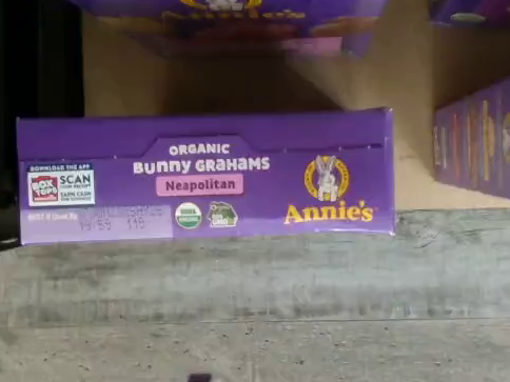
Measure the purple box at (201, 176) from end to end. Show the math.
Real size ≈ 13.4 cm
Opposite edges: (20, 182), (392, 171)
Size in the image = √((392 - 20)² + (182 - 171)²) = 372 px
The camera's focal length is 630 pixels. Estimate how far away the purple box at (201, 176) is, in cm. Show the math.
Depth = focal length · real size / size in the image = 630 · 13.4 / 372 = 22.7 cm
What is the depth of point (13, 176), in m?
0.353
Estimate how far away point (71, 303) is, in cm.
51.3
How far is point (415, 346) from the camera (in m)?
0.479
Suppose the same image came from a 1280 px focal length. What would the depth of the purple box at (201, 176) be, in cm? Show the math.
Depth = focal length · real size / size in the image = 1280 · 13.4 / 372 = 46.1 cm
